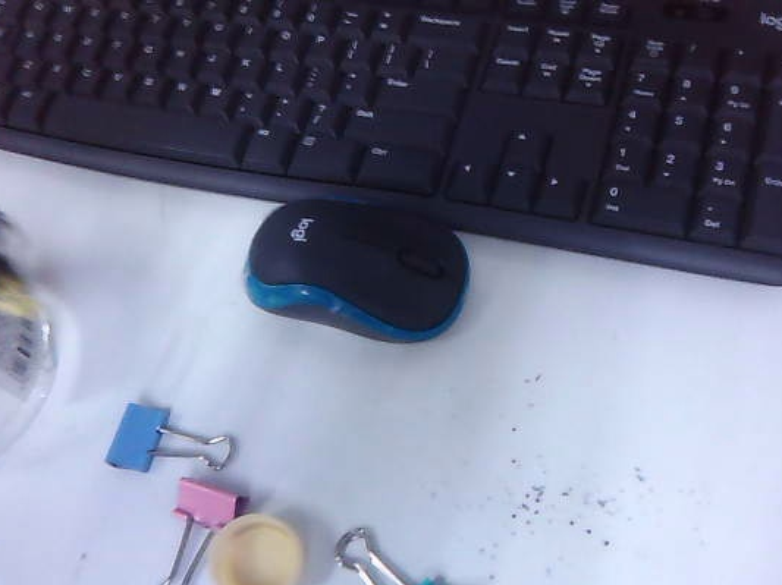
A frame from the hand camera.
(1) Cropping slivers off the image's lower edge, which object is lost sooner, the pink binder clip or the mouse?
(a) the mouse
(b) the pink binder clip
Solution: b
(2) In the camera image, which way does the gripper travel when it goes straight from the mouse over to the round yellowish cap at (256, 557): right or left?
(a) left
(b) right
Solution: a
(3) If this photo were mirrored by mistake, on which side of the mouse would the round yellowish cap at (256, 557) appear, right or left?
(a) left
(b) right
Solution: b
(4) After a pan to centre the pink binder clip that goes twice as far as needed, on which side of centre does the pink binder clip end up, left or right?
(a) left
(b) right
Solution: b
